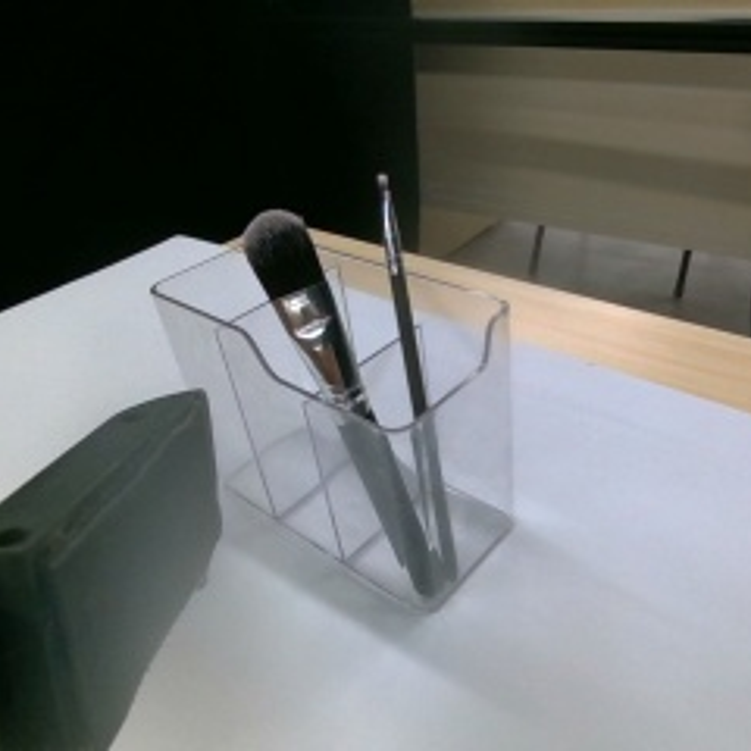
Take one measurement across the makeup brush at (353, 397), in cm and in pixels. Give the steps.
Actual size ~ 12.2 cm
Edges: (262, 213), (430, 553)
Size in the image = sqrt((430 - 262)**2 + (553 - 213)**2) = 379 px
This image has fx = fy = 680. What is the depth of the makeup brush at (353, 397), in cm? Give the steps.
Depth = focal length * actual size / size in the image = 680 * 12.2 / 379 = 21.9 cm
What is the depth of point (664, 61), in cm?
127.6
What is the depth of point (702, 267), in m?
1.91
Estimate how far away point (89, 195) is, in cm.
84.7
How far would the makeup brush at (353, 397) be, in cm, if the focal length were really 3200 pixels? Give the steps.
Depth = focal length * actual size / size in the image = 3200 * 12.2 / 379 = 103.0 cm
